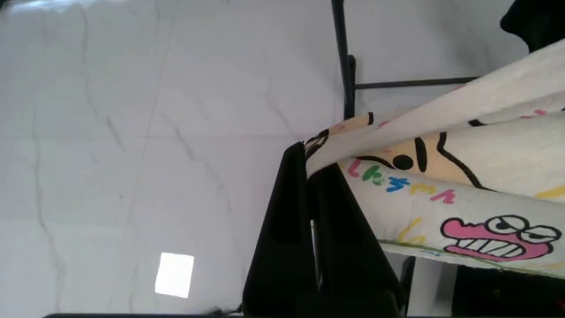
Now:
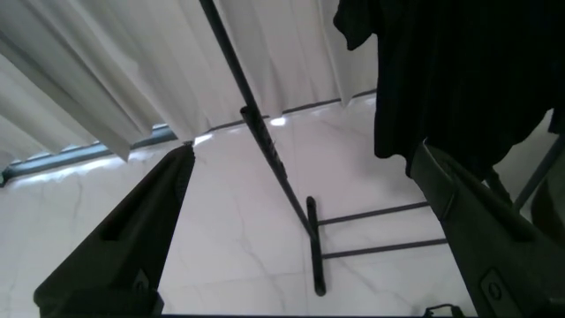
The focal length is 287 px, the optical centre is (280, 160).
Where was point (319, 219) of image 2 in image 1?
[357, 82]
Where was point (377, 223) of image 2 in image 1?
[423, 95]
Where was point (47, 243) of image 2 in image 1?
[60, 79]
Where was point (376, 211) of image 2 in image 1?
[425, 81]
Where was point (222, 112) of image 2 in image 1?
out of view
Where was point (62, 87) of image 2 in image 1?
out of view
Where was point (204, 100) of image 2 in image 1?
out of view
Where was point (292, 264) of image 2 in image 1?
[321, 126]
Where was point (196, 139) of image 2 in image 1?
out of view
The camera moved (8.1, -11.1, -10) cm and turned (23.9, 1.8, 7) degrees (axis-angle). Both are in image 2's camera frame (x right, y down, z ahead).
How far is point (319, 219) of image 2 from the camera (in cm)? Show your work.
Match in image 1: (357, 82)
Lens distortion: small
With the camera's turn undone = (357, 82) rotated by (-23.9, -1.8, -7) degrees = (343, 196)
Disparity in x = 343 - 319 = 24 px
Pixels from centre = 343 - 280 = 63 px
Depth = (focal length * move right - pixels from centre * move ahead) / disparity = (287 * 8.1 - 63 * (-10)) / 24 = (2324.7 - (-630)) / 24 = 2954.7 / 24 = 123.1 cm
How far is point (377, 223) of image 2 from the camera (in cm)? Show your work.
Match in image 1: (423, 95)
Lens distortion: small
With the camera's turn undone = (423, 95) rotated by (-23.9, -1.8, -7) degrees = (408, 200)
Disparity in x = 408 - 377 = 31 px
Pixels from centre = 408 - 280 = 128 px
Depth = (focal length * move right - pixels from centre * move ahead) / disparity = (287 * 8.1 - 128 * (-10)) / 31 = (2324.7 - (-1280)) / 31 = 3604.7 / 31 = 116.3 cm
